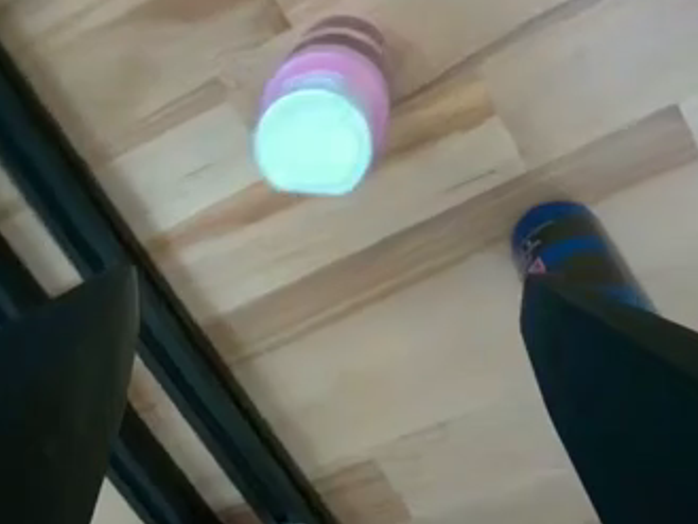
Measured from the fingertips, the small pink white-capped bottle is 5.5 centimetres away.
